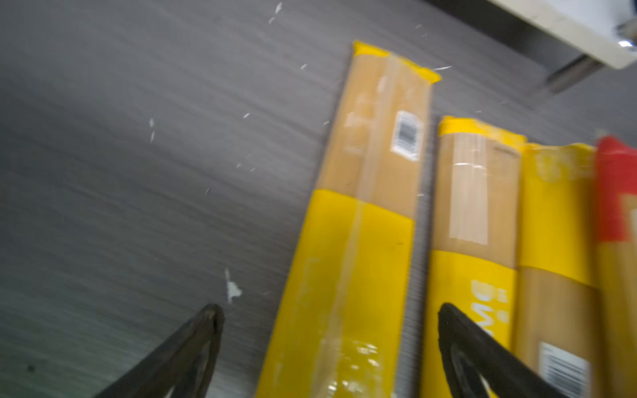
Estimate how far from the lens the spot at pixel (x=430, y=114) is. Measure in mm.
220 millimetres.
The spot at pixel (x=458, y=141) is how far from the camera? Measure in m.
0.191 metres.
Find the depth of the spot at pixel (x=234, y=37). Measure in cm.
18.9 centimetres.
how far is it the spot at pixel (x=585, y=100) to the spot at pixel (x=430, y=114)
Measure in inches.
9.9 inches.
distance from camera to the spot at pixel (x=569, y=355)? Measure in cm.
13.8 centimetres.
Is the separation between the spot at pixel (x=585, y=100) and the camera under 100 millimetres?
No.
